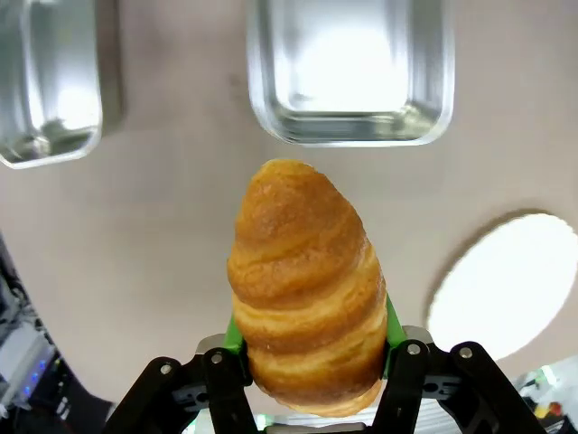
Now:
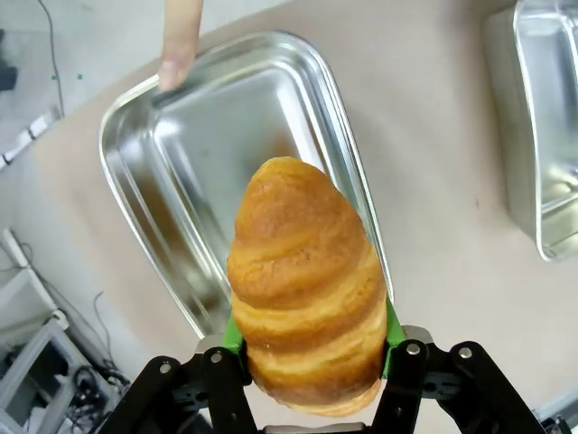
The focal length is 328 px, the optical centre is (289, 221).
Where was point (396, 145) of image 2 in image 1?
[167, 17]
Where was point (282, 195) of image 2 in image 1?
moved
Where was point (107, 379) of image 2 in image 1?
[12, 289]
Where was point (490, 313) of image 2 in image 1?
hidden
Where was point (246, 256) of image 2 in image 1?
moved
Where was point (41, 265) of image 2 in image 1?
out of view
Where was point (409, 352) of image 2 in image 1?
on the gripper
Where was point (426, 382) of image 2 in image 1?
on the gripper
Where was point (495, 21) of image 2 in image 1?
out of view
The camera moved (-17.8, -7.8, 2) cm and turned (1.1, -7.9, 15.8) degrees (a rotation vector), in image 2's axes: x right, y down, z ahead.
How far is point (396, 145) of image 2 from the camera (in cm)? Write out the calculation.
Match in image 1: (167, 17)
Lens distortion: too large to triangulate
Depth ≈ 20.7 cm
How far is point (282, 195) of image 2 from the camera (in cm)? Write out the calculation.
Match in image 1: it moved, so can't triangulate
Depth ≈ 9.3 cm
